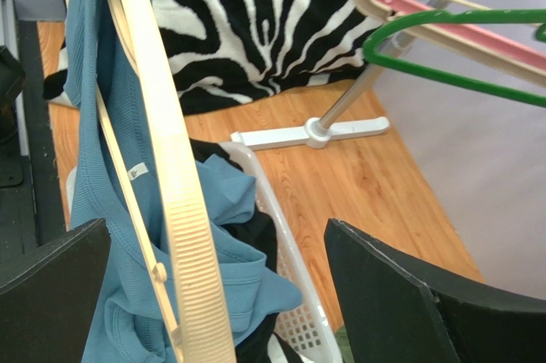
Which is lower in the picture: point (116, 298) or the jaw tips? point (116, 298)
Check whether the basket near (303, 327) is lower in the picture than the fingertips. yes
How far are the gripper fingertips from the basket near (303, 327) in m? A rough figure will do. 0.39 metres
